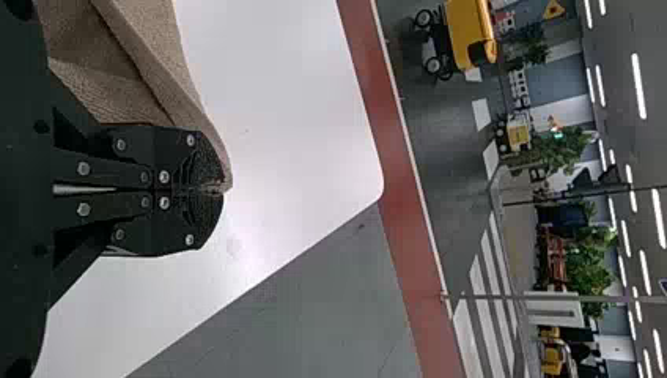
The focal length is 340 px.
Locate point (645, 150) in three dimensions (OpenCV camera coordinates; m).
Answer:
(6.285, -0.761, 6.930)

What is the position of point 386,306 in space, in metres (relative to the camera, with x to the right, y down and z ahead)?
(0.311, 0.777, 2.234)

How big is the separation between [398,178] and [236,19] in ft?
8.23

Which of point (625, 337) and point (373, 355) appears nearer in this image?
point (373, 355)

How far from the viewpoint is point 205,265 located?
0.27 m

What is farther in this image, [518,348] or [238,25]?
[518,348]

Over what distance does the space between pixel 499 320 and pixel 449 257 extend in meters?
2.38

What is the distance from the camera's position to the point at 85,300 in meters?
0.20

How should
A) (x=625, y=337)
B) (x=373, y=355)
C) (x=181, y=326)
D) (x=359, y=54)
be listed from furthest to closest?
(x=625, y=337), (x=359, y=54), (x=373, y=355), (x=181, y=326)

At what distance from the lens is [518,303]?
21.429ft

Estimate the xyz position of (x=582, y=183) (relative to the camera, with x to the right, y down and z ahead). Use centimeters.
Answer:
(399.8, -6.7, 554.4)

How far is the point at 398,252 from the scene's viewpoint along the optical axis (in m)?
2.55

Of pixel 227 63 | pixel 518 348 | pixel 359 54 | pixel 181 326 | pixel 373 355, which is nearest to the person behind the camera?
pixel 181 326

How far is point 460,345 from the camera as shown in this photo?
340.0 centimetres

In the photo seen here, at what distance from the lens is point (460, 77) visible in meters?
5.71

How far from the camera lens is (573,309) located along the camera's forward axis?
6169 mm

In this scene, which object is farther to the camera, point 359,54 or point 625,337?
point 625,337

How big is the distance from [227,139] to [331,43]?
0.26m

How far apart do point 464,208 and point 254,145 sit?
4545 mm

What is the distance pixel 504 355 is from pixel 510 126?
509.5 centimetres

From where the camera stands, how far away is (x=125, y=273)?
8.77 inches

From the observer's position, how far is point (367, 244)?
2129mm

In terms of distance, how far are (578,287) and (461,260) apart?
7488 millimetres
